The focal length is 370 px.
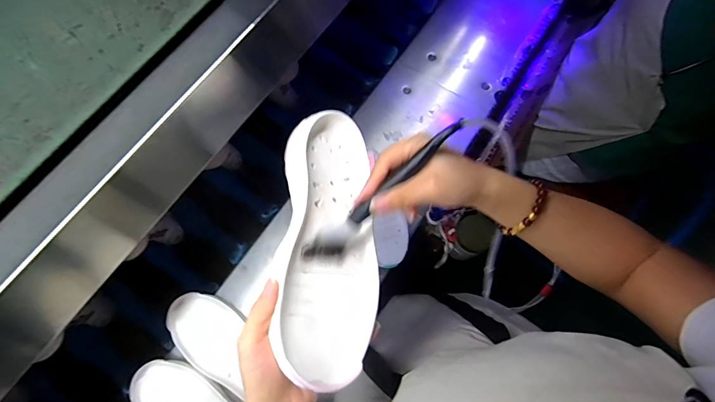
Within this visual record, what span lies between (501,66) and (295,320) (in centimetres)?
75.0

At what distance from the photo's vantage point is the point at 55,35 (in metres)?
0.327

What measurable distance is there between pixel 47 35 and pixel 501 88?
74.1cm

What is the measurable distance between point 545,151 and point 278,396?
81.8cm

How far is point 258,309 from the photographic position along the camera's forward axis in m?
0.292

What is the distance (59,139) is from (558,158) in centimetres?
90.4

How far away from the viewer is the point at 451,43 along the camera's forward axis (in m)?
0.833

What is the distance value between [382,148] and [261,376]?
1.732 feet

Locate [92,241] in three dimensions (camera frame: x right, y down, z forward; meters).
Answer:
(-0.413, 0.064, 0.582)

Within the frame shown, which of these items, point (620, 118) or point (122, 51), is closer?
point (122, 51)

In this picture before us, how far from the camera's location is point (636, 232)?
13.00 inches

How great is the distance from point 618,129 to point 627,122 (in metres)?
0.025

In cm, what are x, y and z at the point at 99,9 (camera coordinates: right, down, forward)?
(-23.4, -17.4, 33.9)

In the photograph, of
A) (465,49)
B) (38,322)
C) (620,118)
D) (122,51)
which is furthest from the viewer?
(465,49)

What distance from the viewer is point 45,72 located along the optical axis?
12.38 inches

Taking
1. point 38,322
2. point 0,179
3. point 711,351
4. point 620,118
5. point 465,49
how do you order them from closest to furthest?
point 711,351
point 0,179
point 38,322
point 620,118
point 465,49

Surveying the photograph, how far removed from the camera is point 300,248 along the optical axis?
0.330 meters

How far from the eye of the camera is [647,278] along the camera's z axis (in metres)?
0.304

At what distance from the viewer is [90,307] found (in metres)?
0.620

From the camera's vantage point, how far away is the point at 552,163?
2.902 feet

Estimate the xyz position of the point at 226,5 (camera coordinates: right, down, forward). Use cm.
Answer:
(-12.0, -18.0, 34.3)

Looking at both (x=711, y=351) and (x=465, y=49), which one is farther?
(x=465, y=49)

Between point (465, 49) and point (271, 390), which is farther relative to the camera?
point (465, 49)
